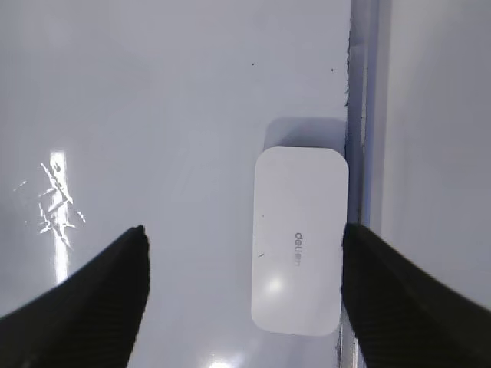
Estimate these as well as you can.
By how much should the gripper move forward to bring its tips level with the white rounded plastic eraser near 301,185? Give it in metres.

Roughly 0.117 metres

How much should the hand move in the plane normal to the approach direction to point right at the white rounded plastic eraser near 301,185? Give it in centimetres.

3.9 centimetres to the right, 3.7 centimetres down

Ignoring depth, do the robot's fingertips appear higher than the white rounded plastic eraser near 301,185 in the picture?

No

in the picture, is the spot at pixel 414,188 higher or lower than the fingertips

Higher

